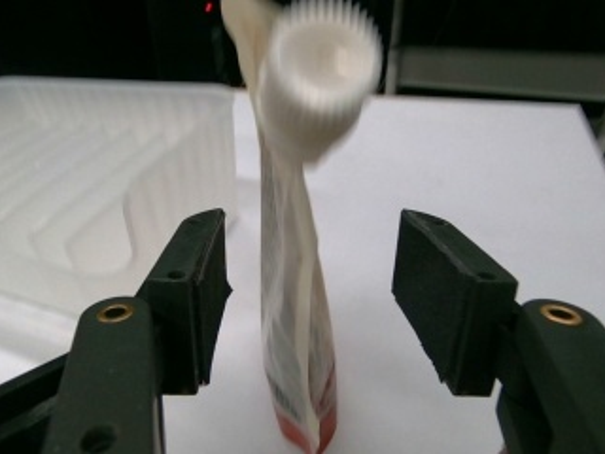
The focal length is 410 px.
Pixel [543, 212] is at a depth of 293 mm.
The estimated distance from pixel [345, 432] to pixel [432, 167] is 236 mm.
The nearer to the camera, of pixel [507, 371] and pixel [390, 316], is pixel [507, 371].
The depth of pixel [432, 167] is 349 mm.
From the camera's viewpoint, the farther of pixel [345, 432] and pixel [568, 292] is pixel [568, 292].
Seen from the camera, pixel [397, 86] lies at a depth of 1657 mm.
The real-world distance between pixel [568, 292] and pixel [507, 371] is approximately 199 mm.
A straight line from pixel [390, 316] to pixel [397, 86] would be 1589 mm long.
